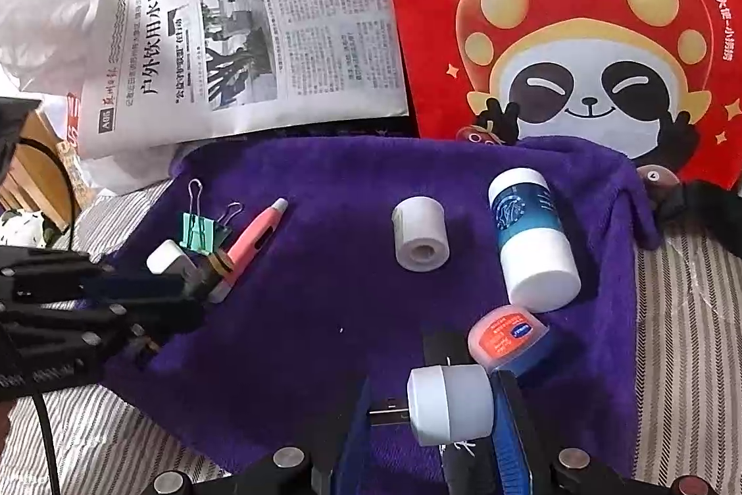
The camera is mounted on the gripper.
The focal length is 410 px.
- Edge to edge, how wide is the white roll at (421, 241) in millimeters? Say it as you would aloud.
- twenty-seven millimetres
- how long is the white roll at (421, 241)
Use millimeters. Say it as you would aloud.
- forty-one millimetres
- What depth would a depth sensor at the camera report for the newspaper in millimeters? Say it as you would aloud.
- two hundred twenty millimetres
